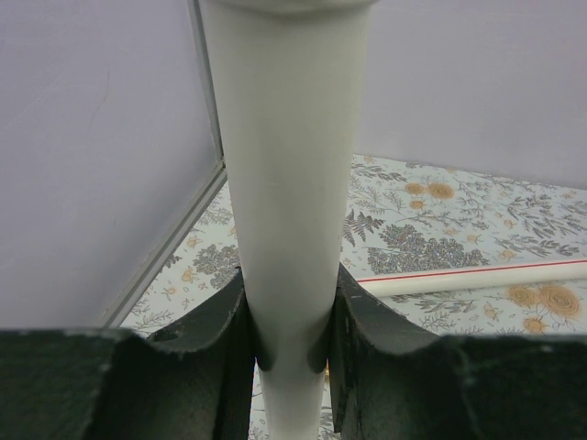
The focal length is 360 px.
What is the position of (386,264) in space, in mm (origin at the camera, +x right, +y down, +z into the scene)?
(112, 55, 458)

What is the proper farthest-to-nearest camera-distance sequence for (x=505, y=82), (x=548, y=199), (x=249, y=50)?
1. (x=548, y=199)
2. (x=505, y=82)
3. (x=249, y=50)

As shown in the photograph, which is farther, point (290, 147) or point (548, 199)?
point (548, 199)

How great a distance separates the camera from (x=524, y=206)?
0.533m

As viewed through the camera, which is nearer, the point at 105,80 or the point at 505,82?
the point at 105,80

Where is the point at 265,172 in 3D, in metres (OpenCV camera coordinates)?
(-0.007, -0.009, 0.071)

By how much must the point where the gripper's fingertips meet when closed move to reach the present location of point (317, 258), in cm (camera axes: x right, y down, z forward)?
(0.7, -1.1, -6.2)

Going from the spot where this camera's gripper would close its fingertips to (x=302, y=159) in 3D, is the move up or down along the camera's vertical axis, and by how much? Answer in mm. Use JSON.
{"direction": "up", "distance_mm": 31}

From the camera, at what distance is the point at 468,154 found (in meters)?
0.585

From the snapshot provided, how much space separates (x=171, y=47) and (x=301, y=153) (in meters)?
0.525

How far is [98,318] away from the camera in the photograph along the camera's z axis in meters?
0.451

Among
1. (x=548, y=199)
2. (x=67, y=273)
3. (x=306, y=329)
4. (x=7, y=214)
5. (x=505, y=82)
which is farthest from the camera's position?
(x=548, y=199)

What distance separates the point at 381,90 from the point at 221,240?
335 mm

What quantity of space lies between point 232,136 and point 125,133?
17.22 inches

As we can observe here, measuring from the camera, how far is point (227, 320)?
0.285 ft

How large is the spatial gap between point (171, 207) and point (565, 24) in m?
0.592

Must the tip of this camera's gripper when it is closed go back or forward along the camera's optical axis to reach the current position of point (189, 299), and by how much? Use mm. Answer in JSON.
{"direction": "forward", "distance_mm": 276}

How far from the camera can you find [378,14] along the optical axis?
1.606ft

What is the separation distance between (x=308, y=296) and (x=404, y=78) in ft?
1.718

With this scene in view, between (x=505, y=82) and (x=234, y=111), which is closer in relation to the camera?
(x=234, y=111)

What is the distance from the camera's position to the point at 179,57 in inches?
20.69

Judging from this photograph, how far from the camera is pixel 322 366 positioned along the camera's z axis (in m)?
0.122

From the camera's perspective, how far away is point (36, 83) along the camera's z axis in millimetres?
324

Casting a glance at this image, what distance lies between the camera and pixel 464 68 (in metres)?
0.504

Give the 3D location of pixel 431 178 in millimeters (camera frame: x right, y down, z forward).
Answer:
(217, -70, 587)

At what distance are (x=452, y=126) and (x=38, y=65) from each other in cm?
53.6

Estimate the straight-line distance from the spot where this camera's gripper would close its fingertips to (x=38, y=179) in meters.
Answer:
0.322
